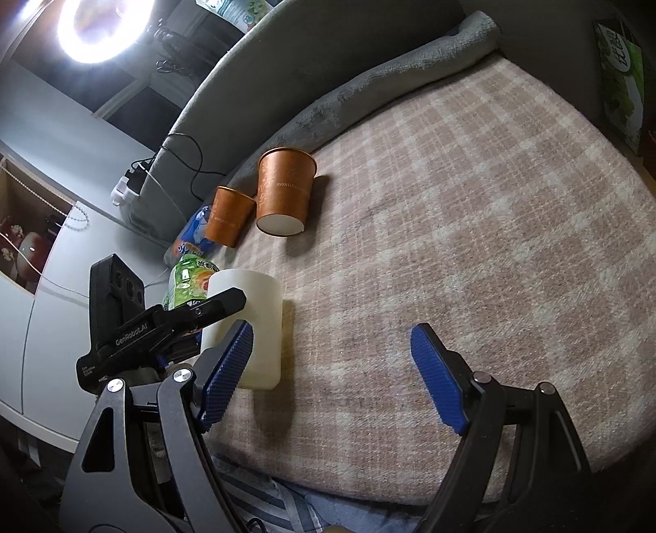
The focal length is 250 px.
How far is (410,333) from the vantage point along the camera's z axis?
0.154 metres

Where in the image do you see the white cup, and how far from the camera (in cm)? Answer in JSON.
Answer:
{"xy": [263, 320], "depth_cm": 20.2}

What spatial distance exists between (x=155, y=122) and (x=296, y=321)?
3.782 feet

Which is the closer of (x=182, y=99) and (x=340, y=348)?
(x=340, y=348)

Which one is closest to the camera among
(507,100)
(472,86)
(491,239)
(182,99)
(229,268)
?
(491,239)

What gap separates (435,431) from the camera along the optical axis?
113 millimetres

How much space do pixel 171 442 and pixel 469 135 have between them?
268 mm

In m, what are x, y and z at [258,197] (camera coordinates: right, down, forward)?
(-0.079, -0.069, 0.267)

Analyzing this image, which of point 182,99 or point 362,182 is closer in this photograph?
point 362,182

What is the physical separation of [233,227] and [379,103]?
28.0cm

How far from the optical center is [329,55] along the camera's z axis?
0.853 ft

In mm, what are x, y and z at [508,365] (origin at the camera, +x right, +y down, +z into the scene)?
(97, 58, 104)

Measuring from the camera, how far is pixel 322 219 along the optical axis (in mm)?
267

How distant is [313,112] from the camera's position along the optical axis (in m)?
0.304

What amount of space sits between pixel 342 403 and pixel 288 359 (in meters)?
0.072

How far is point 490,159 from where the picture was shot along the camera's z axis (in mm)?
159

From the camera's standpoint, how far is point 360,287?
0.645 feet

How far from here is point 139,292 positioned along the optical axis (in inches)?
8.45
